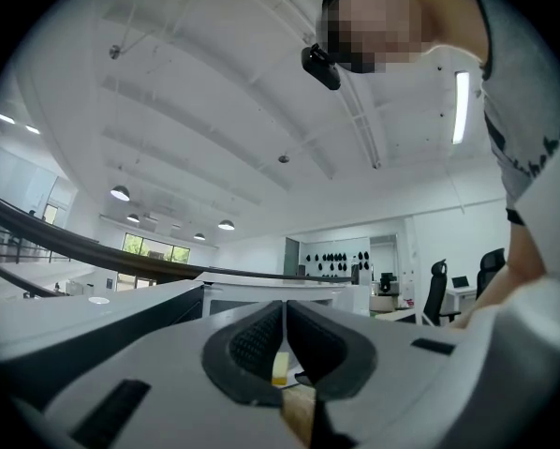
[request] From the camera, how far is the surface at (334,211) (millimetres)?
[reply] Close to 3327 mm.
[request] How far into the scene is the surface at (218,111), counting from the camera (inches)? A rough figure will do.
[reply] The surface at (218,111) sits about 87 in away.
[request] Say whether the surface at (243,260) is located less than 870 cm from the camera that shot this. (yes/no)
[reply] Yes
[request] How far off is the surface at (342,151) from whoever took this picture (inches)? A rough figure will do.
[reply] The depth is 112 in.
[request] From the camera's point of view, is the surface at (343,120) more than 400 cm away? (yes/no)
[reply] No
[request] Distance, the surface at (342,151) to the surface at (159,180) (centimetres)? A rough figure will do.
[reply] It comes to 578 cm.
